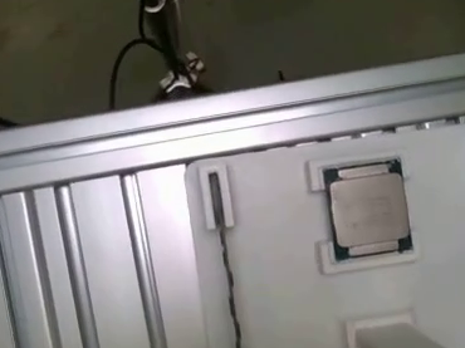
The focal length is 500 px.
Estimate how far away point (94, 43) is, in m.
1.132
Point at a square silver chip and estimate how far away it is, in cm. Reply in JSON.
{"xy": [368, 202], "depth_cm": 27.7}
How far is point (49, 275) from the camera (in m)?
0.295
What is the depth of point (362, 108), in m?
0.299
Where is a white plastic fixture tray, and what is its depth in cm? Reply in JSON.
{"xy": [297, 304], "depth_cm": 28.9}
